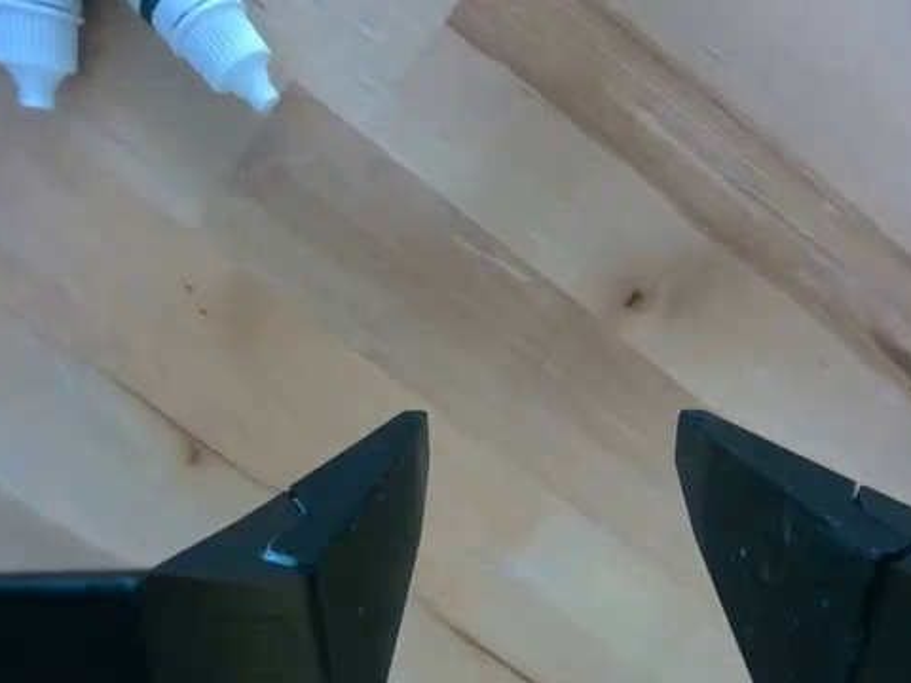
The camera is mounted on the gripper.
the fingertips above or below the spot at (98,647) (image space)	above
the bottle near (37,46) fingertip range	13.3 cm
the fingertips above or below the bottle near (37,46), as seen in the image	below
